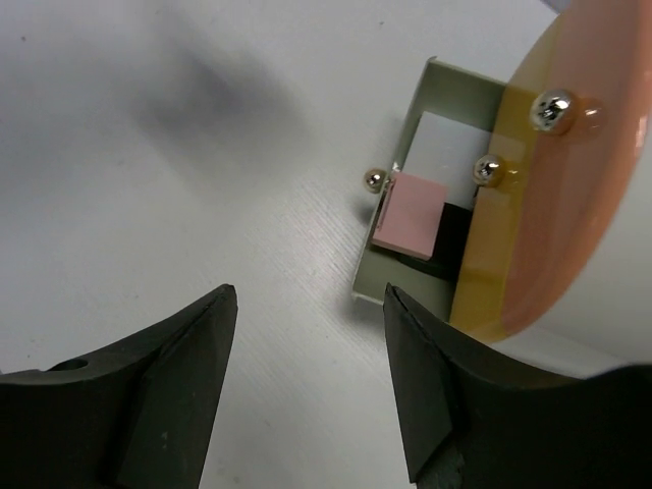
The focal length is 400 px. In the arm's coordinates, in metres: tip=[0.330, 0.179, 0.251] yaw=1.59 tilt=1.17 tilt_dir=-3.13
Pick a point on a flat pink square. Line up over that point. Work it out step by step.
Flat pink square: at (408, 227)
Where the gripper would land: (313, 338)
Gap right in the image ≈ 0.080 m
Gap up in the image ≈ 0.089 m
Image right, in the arm's axes = (cos(yaw), sin(yaw)) = (cos(1.59), sin(1.59)) = (-0.019, 1.000)
Image up, in the arm's axes = (-sin(yaw), cos(yaw)) = (-1.000, -0.019)
Move = gap right × image right + gap up × image up = 0.080 × (-0.019, 1.000) + 0.089 × (-1.000, -0.019) = (-0.091, 0.078) m
Goal = tip + move = (0.330, 0.179) + (-0.091, 0.078) = (0.239, 0.257) m
Length of the move = √((-0.091)² + 0.078²) = 0.120 m
Lined up to begin with (within 0.02 m)? 0.120 ≥ 0.02, so no
